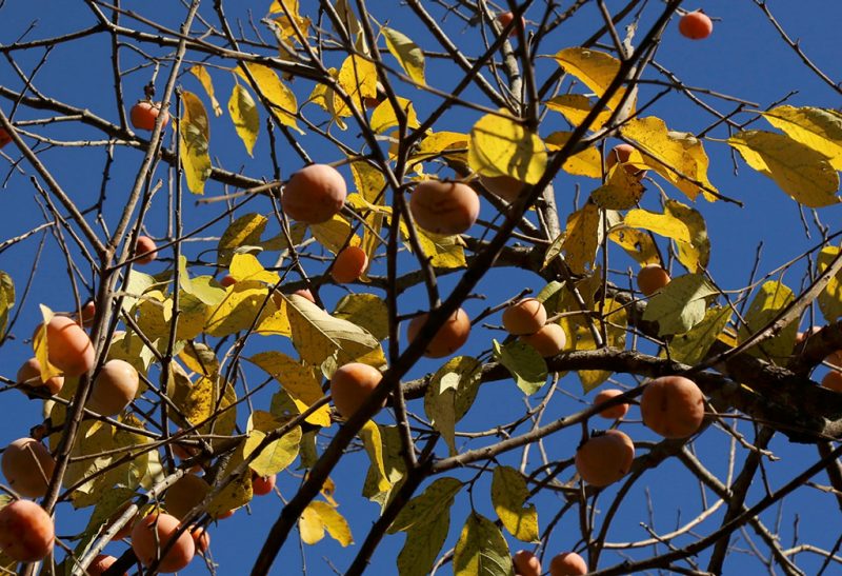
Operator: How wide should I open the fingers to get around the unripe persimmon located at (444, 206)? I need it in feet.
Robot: Approx. 0.2 feet
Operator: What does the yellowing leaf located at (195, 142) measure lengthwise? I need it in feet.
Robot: Approx. 0.3 feet
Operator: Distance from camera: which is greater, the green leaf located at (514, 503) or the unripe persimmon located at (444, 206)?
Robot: The green leaf
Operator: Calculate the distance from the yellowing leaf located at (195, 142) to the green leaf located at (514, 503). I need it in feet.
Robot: Approx. 1.6 feet
